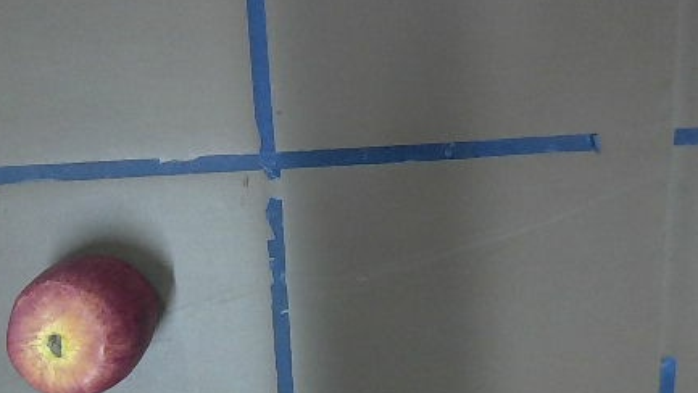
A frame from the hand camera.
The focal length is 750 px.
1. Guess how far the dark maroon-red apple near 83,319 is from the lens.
38.4 centimeters
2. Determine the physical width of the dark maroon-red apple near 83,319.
8.3 centimeters
